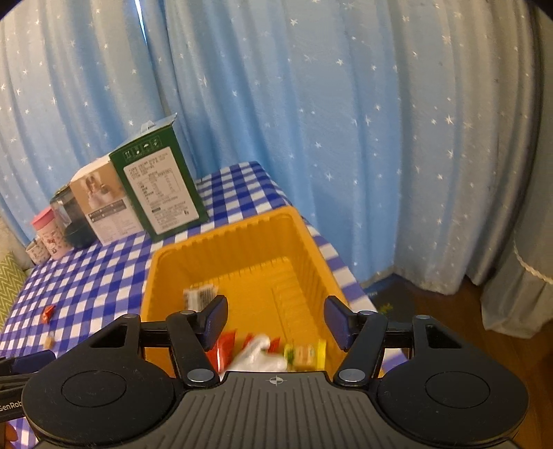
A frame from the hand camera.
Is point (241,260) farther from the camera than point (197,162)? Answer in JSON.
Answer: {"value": false}
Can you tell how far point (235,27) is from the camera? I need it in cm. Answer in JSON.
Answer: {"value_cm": 50.5}
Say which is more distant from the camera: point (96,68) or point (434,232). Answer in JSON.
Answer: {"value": "point (434,232)"}
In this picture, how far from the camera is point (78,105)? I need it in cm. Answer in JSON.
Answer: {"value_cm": 56.7}
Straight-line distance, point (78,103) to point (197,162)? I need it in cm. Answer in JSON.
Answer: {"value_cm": 48.2}
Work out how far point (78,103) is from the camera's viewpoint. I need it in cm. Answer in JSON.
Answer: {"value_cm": 56.3}
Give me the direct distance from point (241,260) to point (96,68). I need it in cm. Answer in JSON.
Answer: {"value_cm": 80.0}
